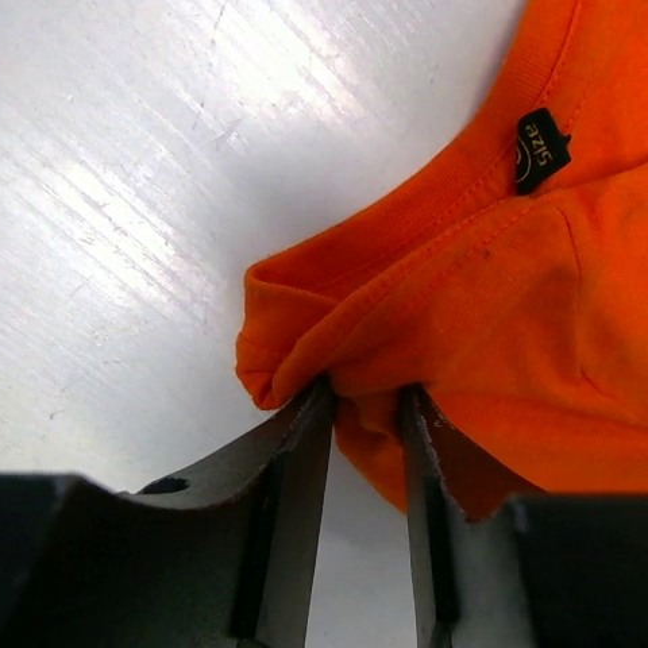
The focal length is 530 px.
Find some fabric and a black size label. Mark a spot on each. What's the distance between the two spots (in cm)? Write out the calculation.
Fabric: pixel (612, 324), depth ≈ 15.5 cm
Black size label: pixel (543, 147), depth ≈ 13.8 cm
Difference in the image plane ≈ 5.3 cm
Depth difference = 15.5 - 13.8 = 1.7 cm
Total distance = √(difference in the image plane² + depth difference²) = √(5.3² + 1.7²) = 5.6 cm
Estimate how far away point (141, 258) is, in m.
0.133
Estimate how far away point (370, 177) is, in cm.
13.8
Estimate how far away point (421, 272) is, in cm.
13.7
